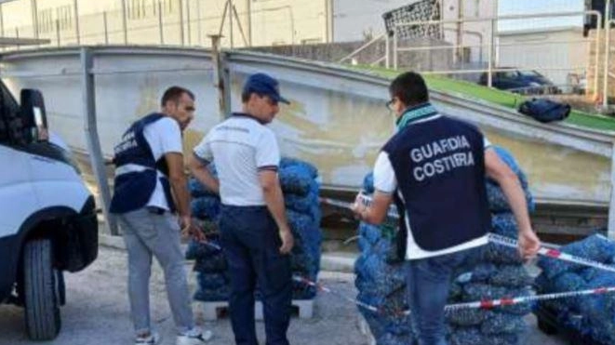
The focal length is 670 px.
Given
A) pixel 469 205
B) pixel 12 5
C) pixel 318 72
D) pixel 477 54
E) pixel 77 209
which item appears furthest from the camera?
pixel 12 5

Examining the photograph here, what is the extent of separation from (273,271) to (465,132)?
1.53m

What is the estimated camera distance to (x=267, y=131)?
3908mm

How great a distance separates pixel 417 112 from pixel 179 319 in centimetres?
235

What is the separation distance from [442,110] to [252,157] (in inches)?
113

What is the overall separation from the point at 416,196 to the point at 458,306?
103 centimetres

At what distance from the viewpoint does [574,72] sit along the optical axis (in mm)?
13421

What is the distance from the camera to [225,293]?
506cm

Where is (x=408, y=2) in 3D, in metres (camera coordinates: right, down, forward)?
(3.40, -5.69, 22.37)

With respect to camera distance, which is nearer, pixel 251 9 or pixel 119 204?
pixel 119 204

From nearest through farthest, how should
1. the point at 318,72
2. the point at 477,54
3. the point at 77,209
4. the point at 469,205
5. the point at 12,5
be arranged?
the point at 469,205 → the point at 77,209 → the point at 318,72 → the point at 477,54 → the point at 12,5

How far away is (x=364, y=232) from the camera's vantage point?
177 inches

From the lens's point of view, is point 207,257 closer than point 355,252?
Yes

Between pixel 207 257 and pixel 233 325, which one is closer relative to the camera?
pixel 233 325

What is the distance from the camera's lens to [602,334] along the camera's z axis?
3777 mm

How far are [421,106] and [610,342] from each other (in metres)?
1.83

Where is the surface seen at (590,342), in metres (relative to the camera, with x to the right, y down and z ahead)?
(1.71, 1.03, 3.91)

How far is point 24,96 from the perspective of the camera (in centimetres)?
439

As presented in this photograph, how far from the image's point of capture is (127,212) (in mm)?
4247

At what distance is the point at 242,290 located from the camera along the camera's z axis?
407 cm

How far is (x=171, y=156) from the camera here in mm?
4225

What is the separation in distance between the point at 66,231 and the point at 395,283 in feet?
8.20

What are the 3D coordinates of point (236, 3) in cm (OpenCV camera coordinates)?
(-242, -584, 2354)
